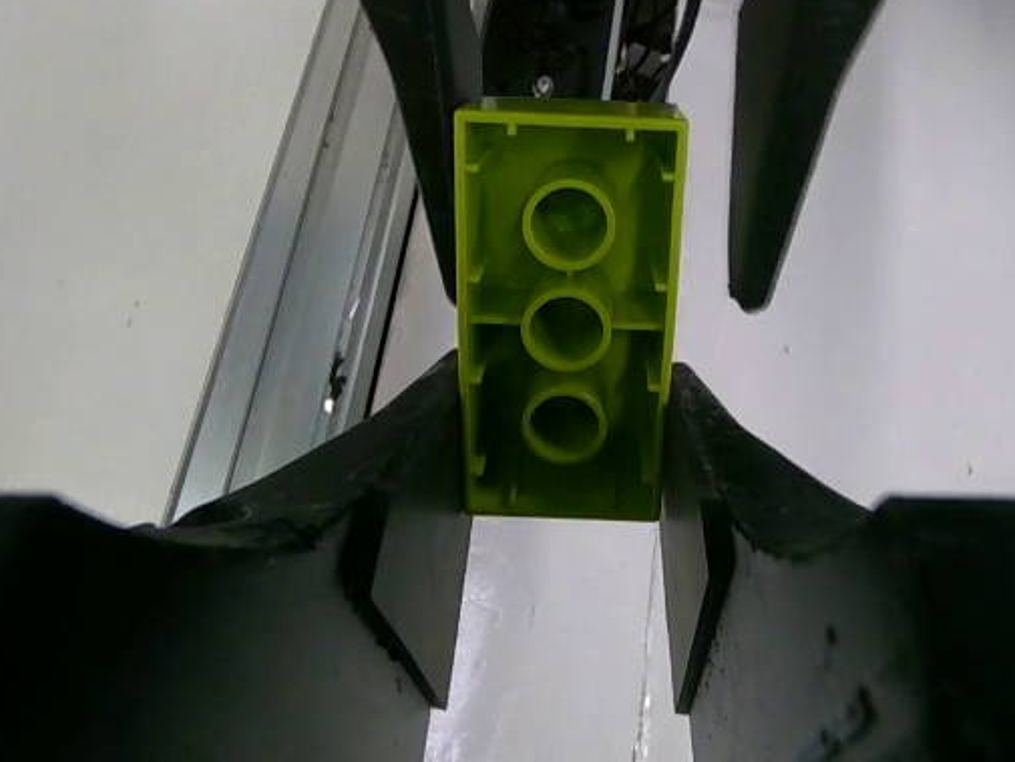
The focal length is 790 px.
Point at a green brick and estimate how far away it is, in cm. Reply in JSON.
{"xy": [569, 187], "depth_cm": 12.0}
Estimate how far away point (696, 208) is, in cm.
45.5
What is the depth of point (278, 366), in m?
0.339
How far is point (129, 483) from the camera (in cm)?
29.8
